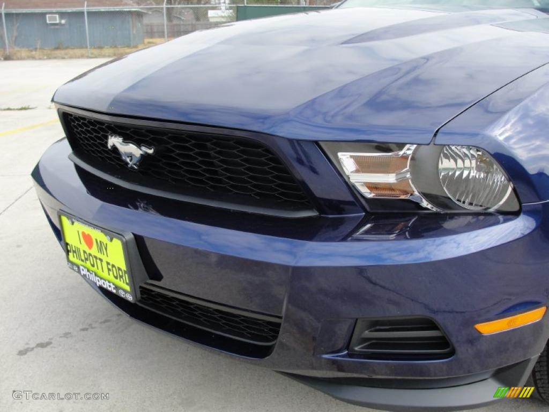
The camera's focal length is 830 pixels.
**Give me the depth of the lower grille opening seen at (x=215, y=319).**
7 ft

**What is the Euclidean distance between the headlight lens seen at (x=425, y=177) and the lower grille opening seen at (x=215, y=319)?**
2 ft

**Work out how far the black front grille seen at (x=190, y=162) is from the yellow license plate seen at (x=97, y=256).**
1 ft

